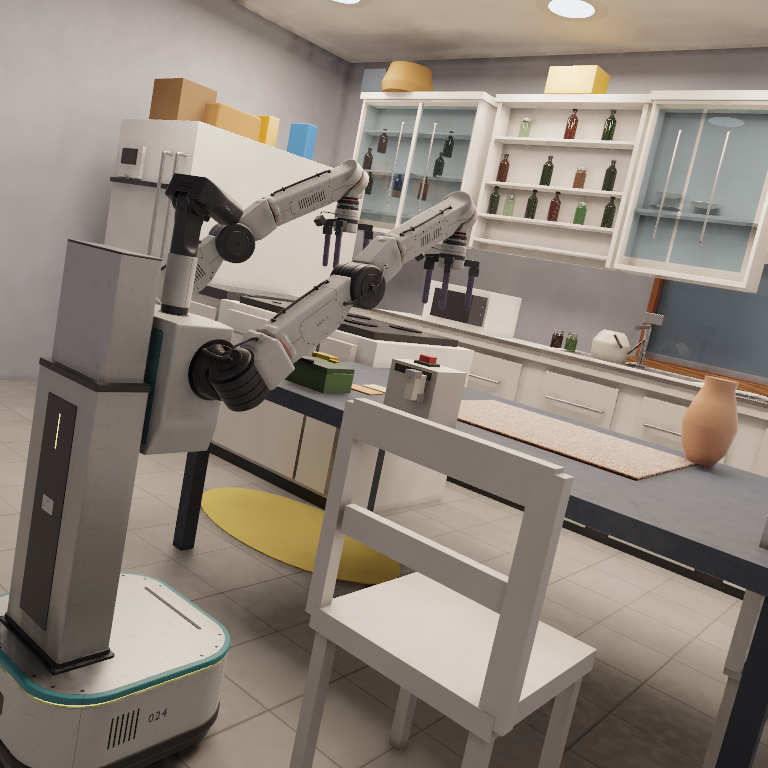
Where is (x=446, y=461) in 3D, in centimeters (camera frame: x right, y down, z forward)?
(11.5, 14.2, 133.7)

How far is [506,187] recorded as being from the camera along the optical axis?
16.429 feet

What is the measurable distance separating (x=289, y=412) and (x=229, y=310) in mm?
739

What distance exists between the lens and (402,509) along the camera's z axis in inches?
152.63

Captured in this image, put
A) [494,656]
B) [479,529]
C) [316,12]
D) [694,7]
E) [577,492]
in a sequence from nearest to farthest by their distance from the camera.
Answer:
[494,656]
[577,492]
[479,529]
[694,7]
[316,12]

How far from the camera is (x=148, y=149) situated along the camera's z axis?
454.4 cm

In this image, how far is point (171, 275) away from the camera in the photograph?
1.618m

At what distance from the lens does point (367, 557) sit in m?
3.101

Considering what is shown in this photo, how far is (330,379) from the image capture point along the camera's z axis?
247.4 cm

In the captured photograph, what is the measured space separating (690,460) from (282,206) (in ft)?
5.370

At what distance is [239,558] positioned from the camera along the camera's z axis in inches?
112.83

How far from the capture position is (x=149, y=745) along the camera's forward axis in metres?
1.597

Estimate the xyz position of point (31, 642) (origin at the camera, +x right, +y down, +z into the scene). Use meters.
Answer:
(-0.764, 0.560, 1.577)

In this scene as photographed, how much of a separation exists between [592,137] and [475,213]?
124.91 inches

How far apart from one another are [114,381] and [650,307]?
4.041 meters

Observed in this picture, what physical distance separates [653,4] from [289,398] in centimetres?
336.8

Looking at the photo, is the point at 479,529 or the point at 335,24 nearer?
the point at 479,529

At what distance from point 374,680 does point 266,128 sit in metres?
4.201

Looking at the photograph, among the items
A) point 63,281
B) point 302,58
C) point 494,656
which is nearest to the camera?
point 494,656

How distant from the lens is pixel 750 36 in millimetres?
4321

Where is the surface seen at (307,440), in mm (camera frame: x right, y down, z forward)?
(-384, 284, 3652)

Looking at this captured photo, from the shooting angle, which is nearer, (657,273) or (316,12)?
(657,273)

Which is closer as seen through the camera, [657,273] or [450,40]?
[657,273]
